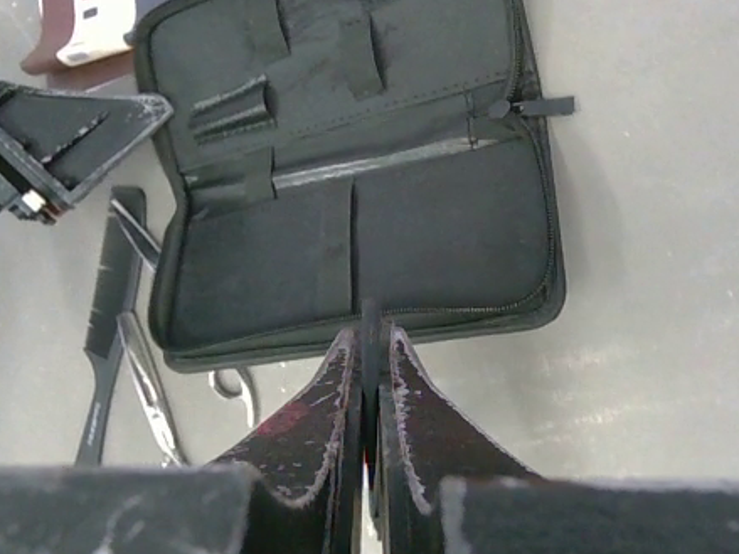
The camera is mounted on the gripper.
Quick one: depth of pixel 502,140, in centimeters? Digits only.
30.7
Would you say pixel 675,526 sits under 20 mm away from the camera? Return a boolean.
false
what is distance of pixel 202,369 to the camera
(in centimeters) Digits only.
37.7
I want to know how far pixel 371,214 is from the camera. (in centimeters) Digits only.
34.1
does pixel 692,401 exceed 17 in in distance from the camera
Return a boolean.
false
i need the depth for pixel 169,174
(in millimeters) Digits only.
389
